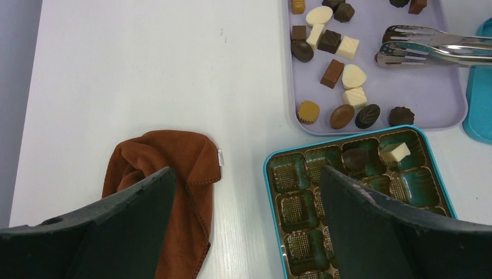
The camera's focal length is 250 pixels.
The teal lid @ 477,123 sits toward which compass direction, east or west, if this photo was taken with the camera level and looking north?
east
Poking the teal lid @ 477,123 so it moves away from the image's vertical centre line: left or right side?
left
